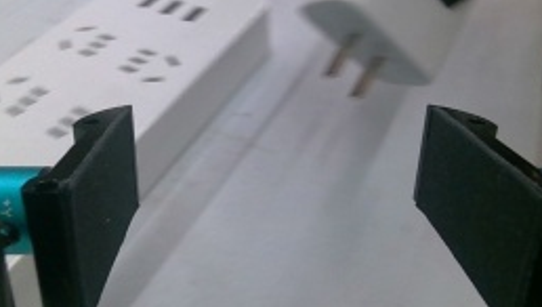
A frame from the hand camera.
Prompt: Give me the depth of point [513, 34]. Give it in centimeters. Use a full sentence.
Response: In camera coordinates, point [513, 34] has a depth of 26 cm.

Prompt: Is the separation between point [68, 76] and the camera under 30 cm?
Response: yep

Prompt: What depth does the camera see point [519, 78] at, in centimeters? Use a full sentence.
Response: From where the picture was taken, point [519, 78] is about 23 cm away.

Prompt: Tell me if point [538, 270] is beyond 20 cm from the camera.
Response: nope

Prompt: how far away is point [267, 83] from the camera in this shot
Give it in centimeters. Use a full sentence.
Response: Point [267, 83] sits 23 cm from the camera.

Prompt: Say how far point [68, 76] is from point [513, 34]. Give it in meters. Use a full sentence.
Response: distance from point [68, 76] to point [513, 34] is roughly 0.23 m

